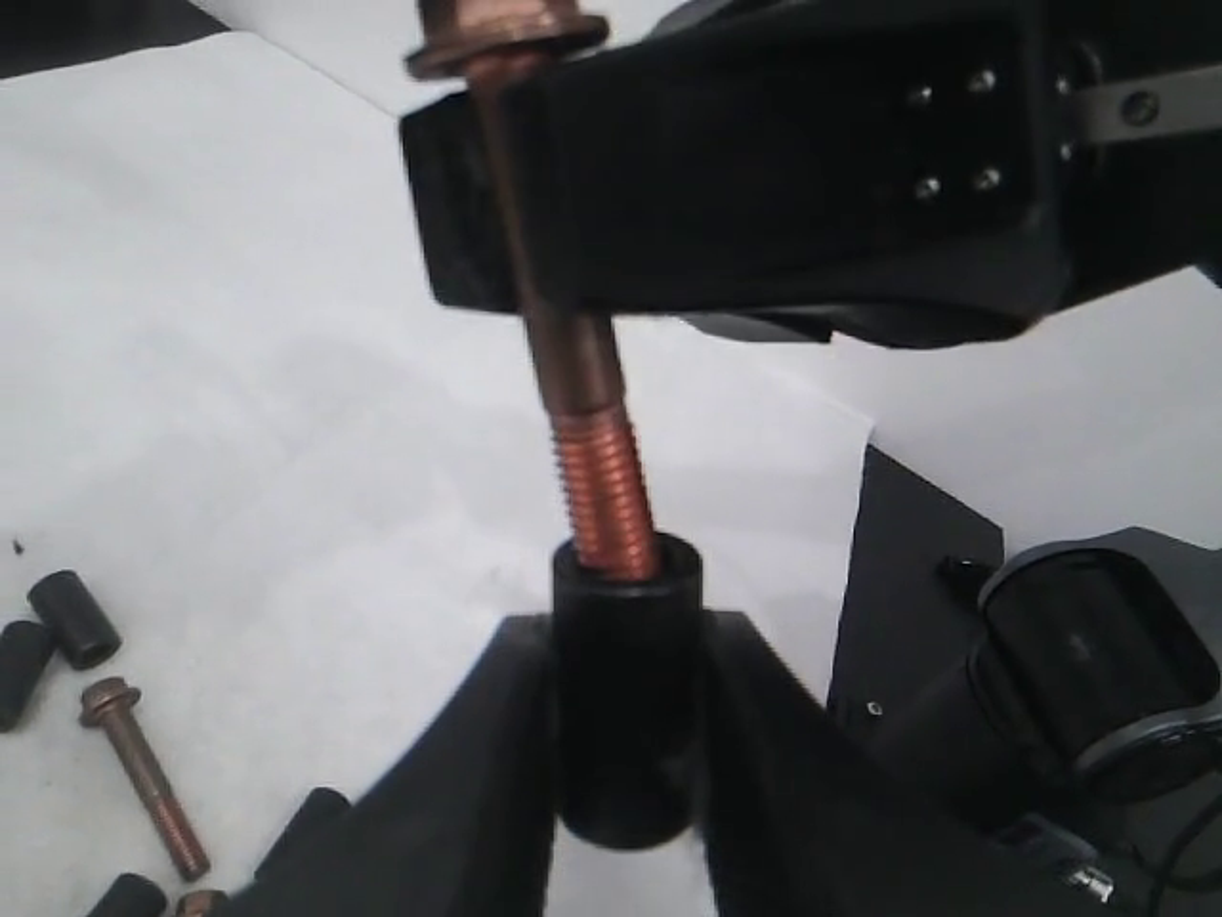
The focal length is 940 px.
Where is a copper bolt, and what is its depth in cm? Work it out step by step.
Pixel: (107, 702)
Opposite edges: (100, 680), (176, 868)
Size in pixels = √((176 - 100)² + (868 - 680)²) = 203 px
Actual size ≈ 6.7 cm
Depth = focal length · actual size / size in pixels = 940 · 6.7 / 203 = 31.0 cm
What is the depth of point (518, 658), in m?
0.10
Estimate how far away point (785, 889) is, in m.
0.06
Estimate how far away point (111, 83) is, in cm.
58.9
